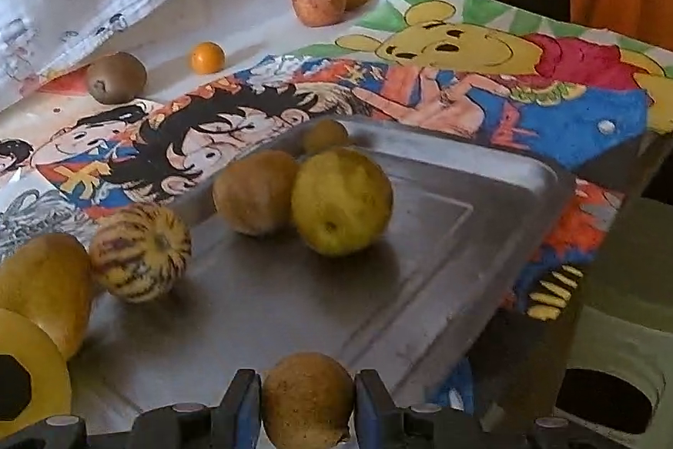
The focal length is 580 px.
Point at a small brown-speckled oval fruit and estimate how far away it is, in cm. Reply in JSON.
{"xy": [307, 413], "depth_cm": 13.0}
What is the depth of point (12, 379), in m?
0.158
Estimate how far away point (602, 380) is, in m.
0.657
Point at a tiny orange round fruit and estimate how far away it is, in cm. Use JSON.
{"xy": [207, 56], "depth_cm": 54.2}
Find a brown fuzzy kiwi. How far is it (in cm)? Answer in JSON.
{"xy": [117, 77], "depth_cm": 49.8}
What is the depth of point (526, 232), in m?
0.268
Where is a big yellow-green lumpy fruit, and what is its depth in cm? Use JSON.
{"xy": [342, 201], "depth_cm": 26.6}
